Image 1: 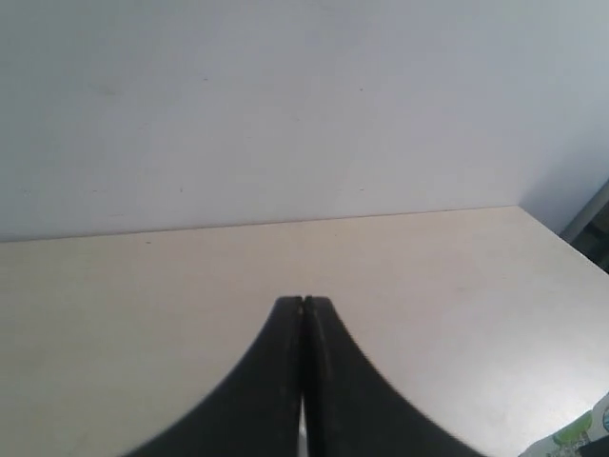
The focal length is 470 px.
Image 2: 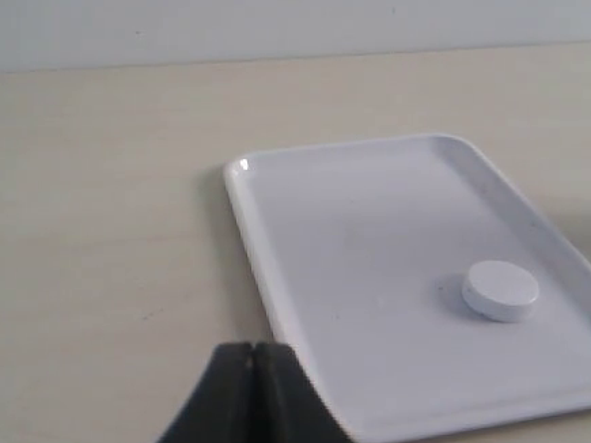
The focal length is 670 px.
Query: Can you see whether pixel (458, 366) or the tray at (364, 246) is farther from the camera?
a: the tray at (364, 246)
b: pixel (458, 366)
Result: a
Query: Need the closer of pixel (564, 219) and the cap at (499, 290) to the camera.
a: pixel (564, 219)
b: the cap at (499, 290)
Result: b
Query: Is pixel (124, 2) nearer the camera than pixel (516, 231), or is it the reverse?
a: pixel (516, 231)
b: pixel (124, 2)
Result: a
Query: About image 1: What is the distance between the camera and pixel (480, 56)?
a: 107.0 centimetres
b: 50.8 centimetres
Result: b
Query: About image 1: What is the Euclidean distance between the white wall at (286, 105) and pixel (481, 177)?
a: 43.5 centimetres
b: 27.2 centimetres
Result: a
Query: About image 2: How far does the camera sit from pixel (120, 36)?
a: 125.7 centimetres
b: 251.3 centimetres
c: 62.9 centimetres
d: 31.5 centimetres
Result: c
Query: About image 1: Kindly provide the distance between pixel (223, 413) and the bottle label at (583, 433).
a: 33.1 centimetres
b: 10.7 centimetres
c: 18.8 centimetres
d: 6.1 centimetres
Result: a
